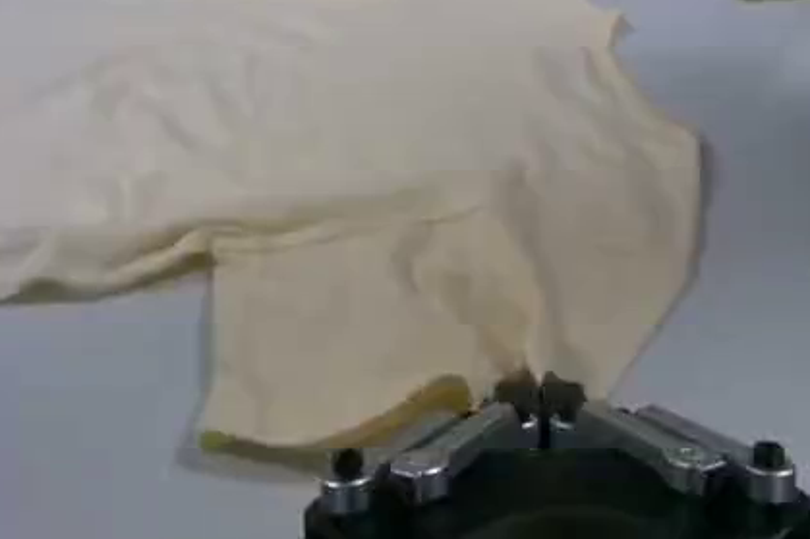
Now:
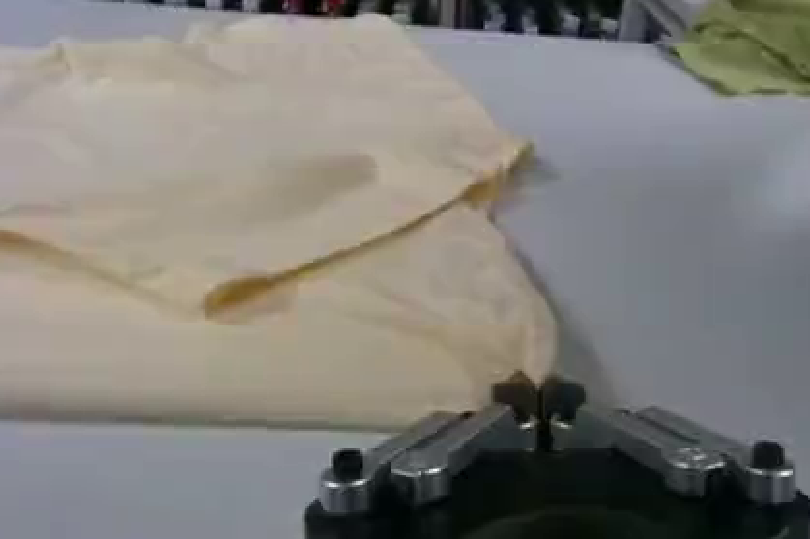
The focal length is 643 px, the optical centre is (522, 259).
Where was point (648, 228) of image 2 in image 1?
[699, 98]
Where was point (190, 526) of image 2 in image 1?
[438, 263]
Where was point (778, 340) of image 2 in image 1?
[804, 164]
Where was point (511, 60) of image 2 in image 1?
out of view
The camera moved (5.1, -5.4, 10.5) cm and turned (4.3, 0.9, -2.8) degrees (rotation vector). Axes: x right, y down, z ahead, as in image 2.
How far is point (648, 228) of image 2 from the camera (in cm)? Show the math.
Match in image 1: (699, 98)
Lens distortion: small
Without the rotation = (699, 98) rotated by (-4.3, -0.9, 2.8) degrees = (692, 157)
Parallax in y = 157 − 228 = -71 px
Pixels from centre = 157 − 259 = -102 px
Depth = (focal length × move down − pixels from centre × move ahead) ÷ parallax = (643 × (-5.4) − (-102) × 10.5) ÷ (-71) = (-3472.2 − (-1071)) ÷ (-71) = -2401.2 ÷ (-71) = 33.8 cm
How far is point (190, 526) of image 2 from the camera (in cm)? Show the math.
Match in image 1: (438, 263)
Lens distortion: small
Without the rotation = (438, 263) rotated by (-4.3, -0.9, 2.8) degrees = (426, 307)
Parallax in x = 426 − 190 = 236 px
Pixels from centre = 426 − 522 = -96 px
Depth = (focal length × move right − pixels from centre × move ahead) ÷ parallax = (643 × 5.1 − (-96) × 10.5) ÷ 236 = (3279.3 − (-1008)) ÷ 236 = 4287.3 ÷ 236 = 18.2 cm
